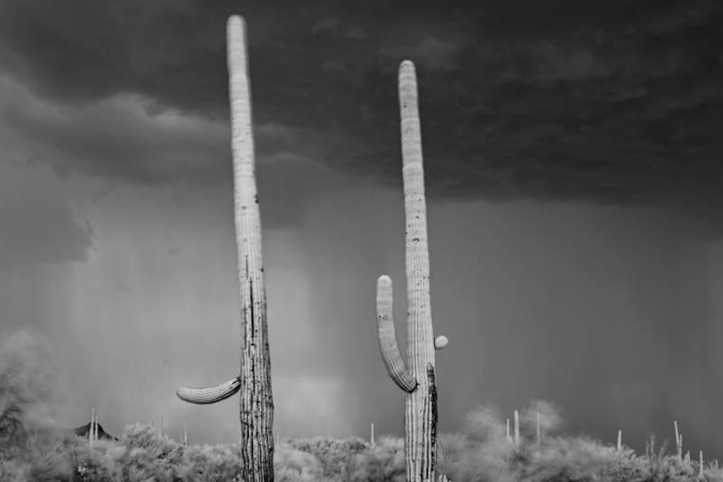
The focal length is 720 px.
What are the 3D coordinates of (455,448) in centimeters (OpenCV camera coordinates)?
(273, 608, 2105)

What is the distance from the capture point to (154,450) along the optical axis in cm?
2185

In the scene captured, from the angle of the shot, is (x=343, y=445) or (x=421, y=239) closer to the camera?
(x=421, y=239)

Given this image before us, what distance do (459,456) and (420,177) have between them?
30.4 ft

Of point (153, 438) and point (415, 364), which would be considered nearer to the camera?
point (415, 364)

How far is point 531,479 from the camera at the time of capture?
1864 centimetres

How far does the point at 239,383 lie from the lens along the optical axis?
1306 cm

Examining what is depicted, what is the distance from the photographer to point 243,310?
1331cm

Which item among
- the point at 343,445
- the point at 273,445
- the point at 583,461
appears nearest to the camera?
the point at 273,445

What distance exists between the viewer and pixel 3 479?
14.5 metres

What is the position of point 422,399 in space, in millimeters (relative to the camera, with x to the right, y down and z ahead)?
(1151, 3012, 13663)

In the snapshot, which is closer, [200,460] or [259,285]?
[259,285]

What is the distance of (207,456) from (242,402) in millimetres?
11213

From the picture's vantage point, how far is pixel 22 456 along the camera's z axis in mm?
16266

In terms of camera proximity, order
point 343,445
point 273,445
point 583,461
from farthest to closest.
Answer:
point 343,445, point 583,461, point 273,445

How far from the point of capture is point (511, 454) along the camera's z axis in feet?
70.8

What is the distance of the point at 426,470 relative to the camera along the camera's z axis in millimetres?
13519

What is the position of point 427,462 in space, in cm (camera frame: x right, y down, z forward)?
(123, 419, 1357)

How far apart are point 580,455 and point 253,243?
12584 mm

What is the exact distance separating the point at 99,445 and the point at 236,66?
12401mm

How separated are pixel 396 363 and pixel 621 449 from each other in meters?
13.8

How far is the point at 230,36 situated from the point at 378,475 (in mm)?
11839

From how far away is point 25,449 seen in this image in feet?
54.2
